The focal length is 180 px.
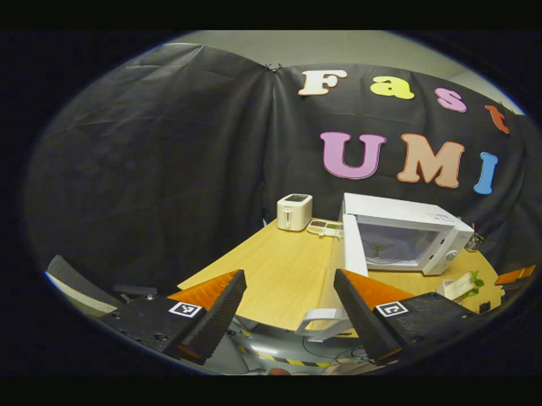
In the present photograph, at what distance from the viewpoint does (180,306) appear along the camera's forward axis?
0.070 meters

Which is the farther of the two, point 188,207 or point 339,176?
point 339,176

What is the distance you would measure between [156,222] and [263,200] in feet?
2.034

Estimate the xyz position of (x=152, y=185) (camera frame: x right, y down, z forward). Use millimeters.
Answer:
(-422, -72, 536)

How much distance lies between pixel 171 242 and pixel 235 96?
79.3cm

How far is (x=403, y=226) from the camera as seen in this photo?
36.4 cm

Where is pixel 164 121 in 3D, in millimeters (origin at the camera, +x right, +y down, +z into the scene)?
(-394, -332, 507)

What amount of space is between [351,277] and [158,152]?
674mm

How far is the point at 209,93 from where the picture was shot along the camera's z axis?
2.006 ft

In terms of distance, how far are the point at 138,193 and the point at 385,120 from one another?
41.78 inches

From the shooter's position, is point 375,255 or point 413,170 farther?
point 413,170

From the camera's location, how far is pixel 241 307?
1.174 feet

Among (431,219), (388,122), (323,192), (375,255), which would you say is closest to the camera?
(431,219)

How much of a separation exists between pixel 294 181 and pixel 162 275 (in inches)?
32.71

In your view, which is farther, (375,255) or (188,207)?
(188,207)

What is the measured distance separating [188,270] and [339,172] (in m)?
0.895

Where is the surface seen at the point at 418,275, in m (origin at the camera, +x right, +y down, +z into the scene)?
(0.488, 0.281, 0.409)

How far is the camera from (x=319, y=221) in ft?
2.904

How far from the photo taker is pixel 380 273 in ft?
1.495

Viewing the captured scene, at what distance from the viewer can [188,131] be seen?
0.600 meters

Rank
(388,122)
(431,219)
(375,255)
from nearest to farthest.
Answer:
1. (431,219)
2. (375,255)
3. (388,122)

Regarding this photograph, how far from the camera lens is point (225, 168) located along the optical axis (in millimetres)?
791

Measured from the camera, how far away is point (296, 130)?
0.872 meters
